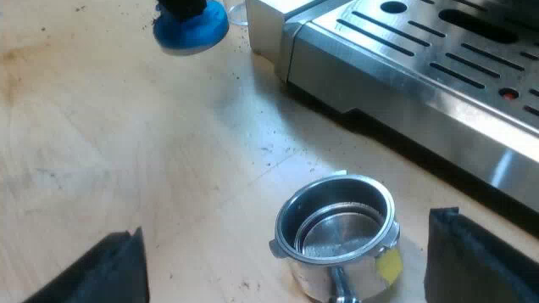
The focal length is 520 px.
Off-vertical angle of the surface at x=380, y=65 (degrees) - 72 deg
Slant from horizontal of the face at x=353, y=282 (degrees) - 78 deg
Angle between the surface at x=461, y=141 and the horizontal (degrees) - 82 deg
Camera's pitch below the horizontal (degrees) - 42 deg
